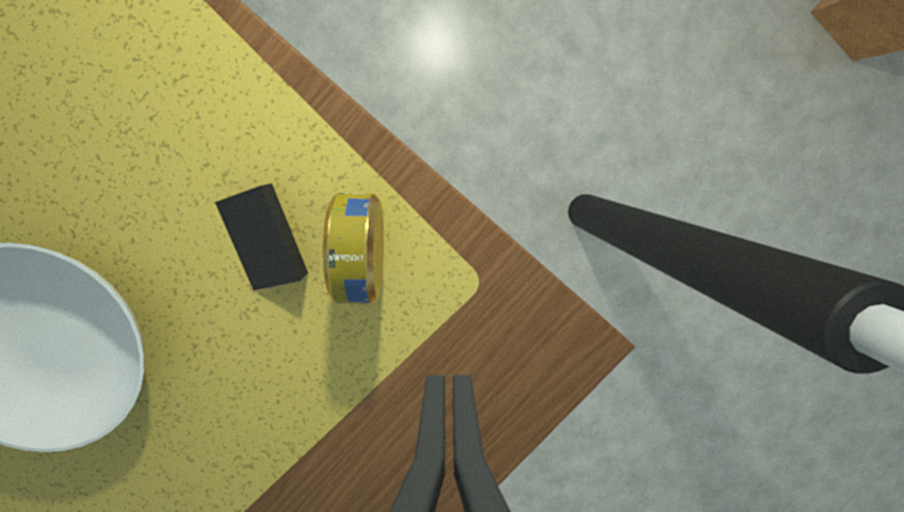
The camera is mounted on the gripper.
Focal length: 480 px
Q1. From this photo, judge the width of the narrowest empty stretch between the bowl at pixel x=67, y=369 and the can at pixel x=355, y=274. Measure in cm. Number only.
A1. 16.0

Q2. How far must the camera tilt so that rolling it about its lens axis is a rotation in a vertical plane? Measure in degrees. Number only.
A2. 77

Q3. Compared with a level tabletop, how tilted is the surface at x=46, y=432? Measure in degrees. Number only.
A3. 55

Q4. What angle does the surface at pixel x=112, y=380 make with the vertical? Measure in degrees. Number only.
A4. 60

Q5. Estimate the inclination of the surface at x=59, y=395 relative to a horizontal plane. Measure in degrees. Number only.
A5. 29

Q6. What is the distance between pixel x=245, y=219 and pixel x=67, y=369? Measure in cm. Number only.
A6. 21.8

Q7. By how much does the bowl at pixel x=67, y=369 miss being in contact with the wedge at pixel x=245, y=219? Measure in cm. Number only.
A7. 8.9

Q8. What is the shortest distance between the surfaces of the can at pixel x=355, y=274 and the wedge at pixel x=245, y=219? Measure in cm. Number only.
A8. 3.1

